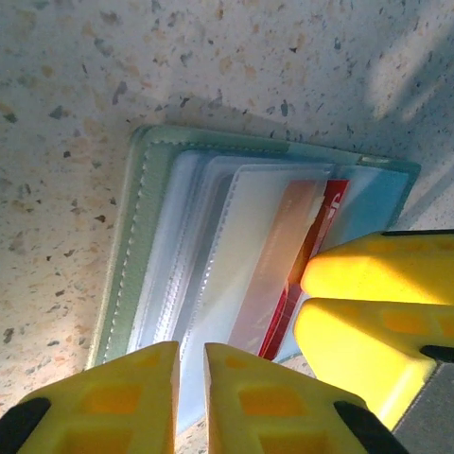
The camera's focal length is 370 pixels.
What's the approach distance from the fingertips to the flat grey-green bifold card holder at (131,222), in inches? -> 0.5
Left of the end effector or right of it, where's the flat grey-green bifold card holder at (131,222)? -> left
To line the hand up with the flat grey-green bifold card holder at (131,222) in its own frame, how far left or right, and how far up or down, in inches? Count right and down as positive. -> -0.6, -1.3
